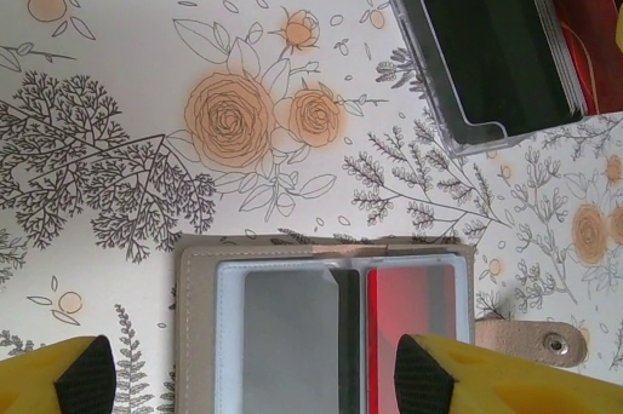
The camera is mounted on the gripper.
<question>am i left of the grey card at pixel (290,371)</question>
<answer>yes</answer>
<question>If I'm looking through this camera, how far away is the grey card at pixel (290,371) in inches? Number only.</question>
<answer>7.2</answer>
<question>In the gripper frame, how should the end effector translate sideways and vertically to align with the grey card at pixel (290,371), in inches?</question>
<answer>0.6 to the right; 2.9 down</answer>
